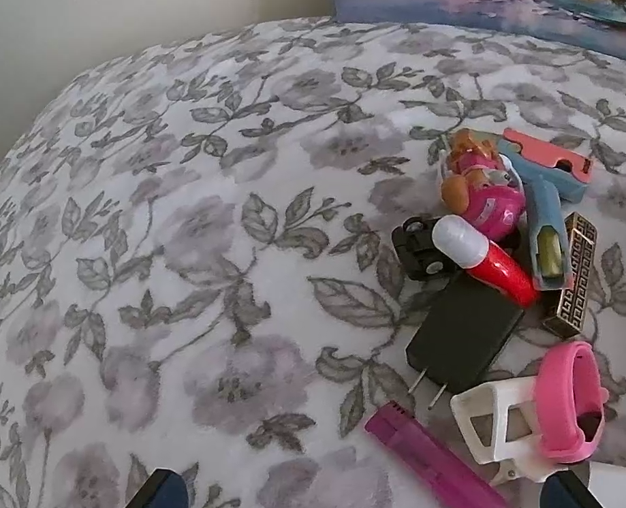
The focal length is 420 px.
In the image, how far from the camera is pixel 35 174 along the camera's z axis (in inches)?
17.78

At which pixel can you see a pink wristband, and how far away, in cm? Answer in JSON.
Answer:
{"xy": [571, 407], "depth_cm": 13.7}

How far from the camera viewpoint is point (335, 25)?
47.7 centimetres

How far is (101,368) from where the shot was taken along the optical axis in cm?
25.2

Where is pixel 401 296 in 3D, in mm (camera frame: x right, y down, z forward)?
(50, 24, 234)

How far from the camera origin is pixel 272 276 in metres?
0.26

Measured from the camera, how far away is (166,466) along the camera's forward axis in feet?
0.67

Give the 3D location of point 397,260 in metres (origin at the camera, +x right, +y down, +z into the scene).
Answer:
(0.051, 0.003, 0.250)

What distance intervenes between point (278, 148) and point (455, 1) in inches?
11.65

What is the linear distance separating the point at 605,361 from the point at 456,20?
42.0 cm

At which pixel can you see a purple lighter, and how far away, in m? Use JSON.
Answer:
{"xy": [435, 475], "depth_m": 0.165}

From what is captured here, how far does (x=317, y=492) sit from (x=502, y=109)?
1.052ft

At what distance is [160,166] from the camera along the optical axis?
0.36 m

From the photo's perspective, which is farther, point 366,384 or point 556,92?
point 556,92

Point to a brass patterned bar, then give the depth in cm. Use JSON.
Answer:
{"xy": [571, 278], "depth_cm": 18.4}

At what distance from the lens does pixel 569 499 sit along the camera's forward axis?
0.242ft

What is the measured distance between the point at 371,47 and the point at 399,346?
0.35m

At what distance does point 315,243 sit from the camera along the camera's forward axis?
27.0cm

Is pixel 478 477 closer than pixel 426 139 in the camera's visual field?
Yes

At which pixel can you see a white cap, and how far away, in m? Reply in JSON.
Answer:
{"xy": [461, 240], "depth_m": 0.183}

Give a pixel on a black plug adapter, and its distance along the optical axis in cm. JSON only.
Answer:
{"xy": [462, 332], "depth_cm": 18.7}

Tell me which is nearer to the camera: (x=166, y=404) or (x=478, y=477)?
(x=478, y=477)
